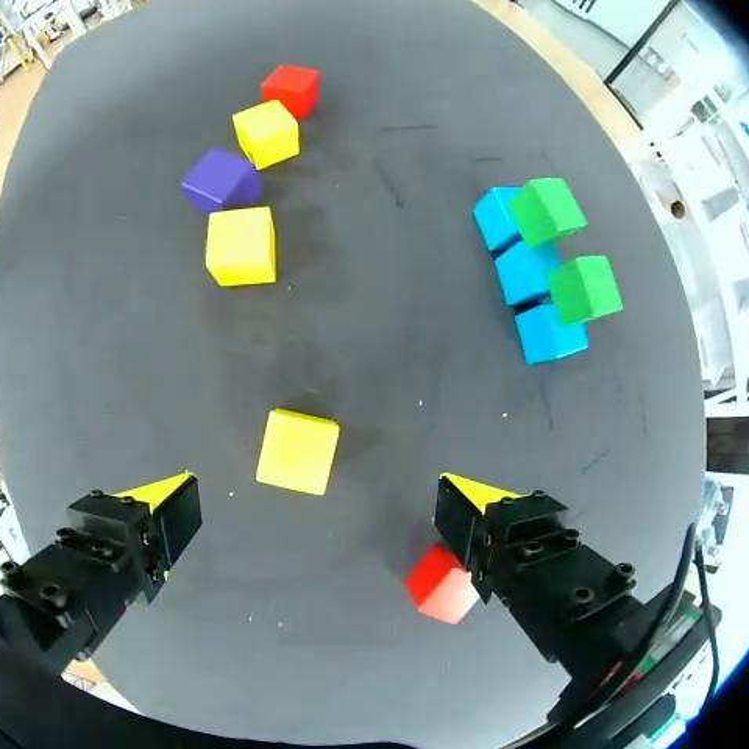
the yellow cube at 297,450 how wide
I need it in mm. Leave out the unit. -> 29
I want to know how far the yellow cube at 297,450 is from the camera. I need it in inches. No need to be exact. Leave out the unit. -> 5
